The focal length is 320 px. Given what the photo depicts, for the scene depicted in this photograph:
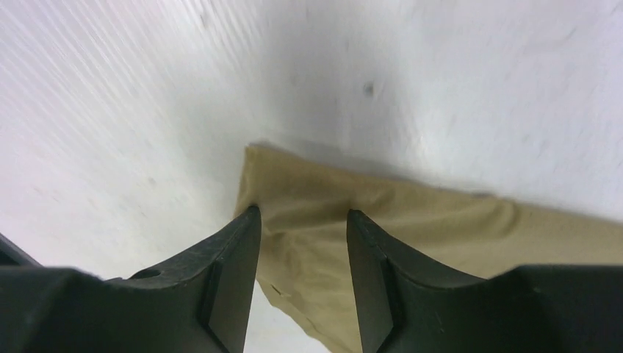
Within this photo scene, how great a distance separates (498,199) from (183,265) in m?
0.149

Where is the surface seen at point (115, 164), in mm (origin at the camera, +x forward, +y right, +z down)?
(155, -95, -6)

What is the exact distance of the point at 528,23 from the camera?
116 millimetres

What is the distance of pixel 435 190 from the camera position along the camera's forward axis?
15.6cm

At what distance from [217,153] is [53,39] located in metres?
0.076

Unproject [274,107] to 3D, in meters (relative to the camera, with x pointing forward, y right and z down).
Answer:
(0.136, -0.015, -0.029)

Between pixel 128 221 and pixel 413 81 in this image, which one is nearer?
pixel 413 81

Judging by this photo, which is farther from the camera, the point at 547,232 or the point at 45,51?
the point at 547,232

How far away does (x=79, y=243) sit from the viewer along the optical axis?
186 mm

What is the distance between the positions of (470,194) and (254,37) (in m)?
0.125

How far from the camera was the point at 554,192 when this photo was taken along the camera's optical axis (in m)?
0.158

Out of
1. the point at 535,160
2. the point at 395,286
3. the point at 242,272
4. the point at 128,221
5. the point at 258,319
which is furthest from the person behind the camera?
the point at 258,319

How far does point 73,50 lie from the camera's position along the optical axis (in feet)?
0.411

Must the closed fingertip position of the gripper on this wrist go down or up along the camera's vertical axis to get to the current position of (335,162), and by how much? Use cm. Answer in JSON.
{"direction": "up", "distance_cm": 2.4}

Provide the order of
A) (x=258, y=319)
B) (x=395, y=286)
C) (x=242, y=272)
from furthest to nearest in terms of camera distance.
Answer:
(x=258, y=319), (x=242, y=272), (x=395, y=286)

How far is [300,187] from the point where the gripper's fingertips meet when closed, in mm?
13

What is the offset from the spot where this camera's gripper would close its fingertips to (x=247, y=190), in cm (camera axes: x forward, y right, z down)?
(0.5, -2.7, -1.1)

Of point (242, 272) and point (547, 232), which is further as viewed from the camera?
point (547, 232)

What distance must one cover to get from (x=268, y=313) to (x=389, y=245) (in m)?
0.152

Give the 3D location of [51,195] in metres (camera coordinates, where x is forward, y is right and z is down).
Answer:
(0.166, -0.136, 0.010)

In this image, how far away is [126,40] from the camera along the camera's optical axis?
0.403ft

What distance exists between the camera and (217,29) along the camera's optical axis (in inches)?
4.73

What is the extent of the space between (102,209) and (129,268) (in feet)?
0.154

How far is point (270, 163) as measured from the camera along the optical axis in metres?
0.148

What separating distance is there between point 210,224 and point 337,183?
75 millimetres

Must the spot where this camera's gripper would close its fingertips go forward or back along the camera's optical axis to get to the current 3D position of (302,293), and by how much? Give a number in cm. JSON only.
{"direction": "forward", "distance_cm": 4.5}

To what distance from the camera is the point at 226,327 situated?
0.279 ft
